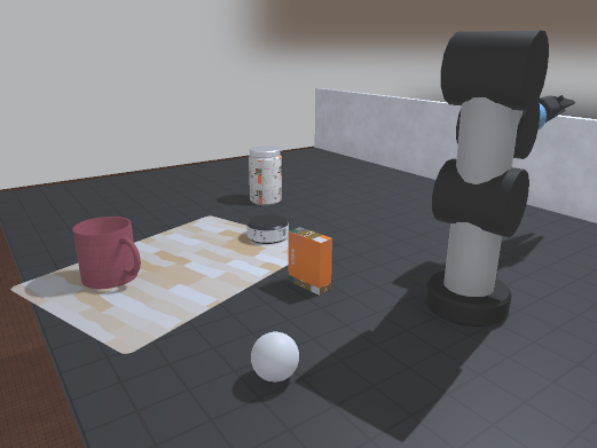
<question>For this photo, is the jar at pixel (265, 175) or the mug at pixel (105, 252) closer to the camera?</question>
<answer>The mug</answer>
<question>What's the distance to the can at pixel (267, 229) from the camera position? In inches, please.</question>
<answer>37.6 inches</answer>
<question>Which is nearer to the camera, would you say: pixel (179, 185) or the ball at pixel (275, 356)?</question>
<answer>The ball at pixel (275, 356)</answer>
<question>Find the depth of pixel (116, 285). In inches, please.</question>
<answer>31.4 inches</answer>
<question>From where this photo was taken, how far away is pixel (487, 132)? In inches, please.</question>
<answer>23.9 inches</answer>
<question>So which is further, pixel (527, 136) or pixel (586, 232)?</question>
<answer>Pixel (586, 232)</answer>
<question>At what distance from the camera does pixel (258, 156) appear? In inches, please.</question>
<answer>45.7 inches</answer>
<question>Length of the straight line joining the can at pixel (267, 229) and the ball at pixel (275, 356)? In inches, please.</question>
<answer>17.1 inches</answer>
